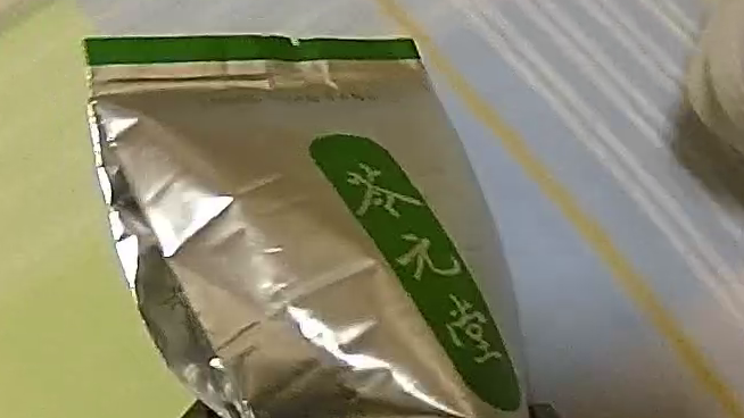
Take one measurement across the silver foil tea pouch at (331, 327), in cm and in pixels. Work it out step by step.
Physical size: about 5.3 cm
Endpoints: (173, 373), (505, 278)
Size in pixels = sqrt((505 - 173)^2 + (373 - 278)^2) = 345 px
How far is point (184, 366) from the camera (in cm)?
12.6
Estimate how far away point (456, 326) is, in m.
0.117
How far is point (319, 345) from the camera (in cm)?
11.6
